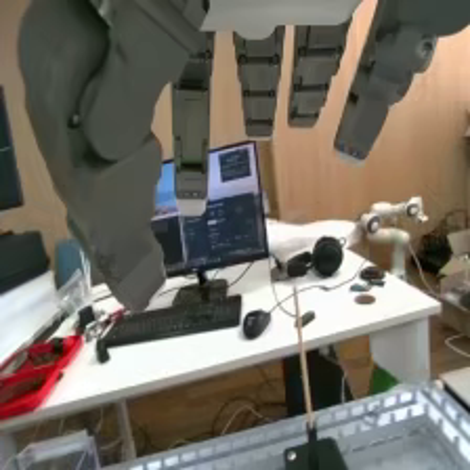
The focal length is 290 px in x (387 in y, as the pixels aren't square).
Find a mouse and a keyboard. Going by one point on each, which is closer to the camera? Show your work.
Mouse: at (254, 324), depth ≈ 77.0 cm
Keyboard: at (191, 319), depth ≈ 89.7 cm
Depths: 77.0 < 89.7
Closer to the camera: mouse
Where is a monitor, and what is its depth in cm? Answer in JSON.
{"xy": [231, 231], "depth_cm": 103.9}
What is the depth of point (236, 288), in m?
1.086
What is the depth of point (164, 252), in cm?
106.3
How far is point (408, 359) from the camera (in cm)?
76.0
